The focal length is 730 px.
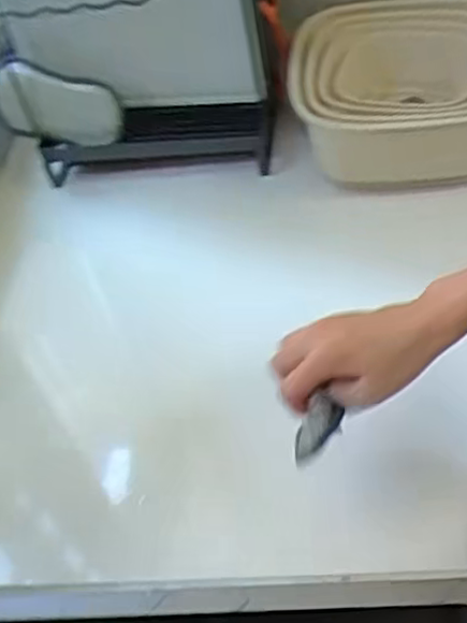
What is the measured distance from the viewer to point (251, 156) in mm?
828

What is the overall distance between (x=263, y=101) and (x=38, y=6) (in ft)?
0.778

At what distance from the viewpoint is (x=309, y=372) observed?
47.3cm

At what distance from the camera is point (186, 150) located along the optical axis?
83.7cm

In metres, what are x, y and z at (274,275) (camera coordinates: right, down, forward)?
(0.050, -0.040, 0.850)

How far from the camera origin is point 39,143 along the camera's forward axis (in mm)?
870

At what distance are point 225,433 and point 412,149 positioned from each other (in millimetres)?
437

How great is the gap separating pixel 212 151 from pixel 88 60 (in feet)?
0.527

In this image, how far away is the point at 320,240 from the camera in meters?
0.809

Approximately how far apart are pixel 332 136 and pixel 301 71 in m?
0.108

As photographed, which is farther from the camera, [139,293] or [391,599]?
[139,293]

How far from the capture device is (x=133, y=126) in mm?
860

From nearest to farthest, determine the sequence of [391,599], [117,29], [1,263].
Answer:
[391,599] < [117,29] < [1,263]

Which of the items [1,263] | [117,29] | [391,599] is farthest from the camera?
[1,263]

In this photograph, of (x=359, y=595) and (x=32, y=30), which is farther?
(x=32, y=30)

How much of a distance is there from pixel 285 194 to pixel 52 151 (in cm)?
26.6

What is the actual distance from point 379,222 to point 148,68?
308 millimetres

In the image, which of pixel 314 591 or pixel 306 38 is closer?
pixel 314 591

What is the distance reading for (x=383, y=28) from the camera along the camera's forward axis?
32.18 inches

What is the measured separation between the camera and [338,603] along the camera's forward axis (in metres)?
0.492

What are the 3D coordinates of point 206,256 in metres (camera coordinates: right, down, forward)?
(-0.027, -0.061, 0.863)

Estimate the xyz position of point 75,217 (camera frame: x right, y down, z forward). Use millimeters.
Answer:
(-173, -102, 873)

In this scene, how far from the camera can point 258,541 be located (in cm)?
98.6
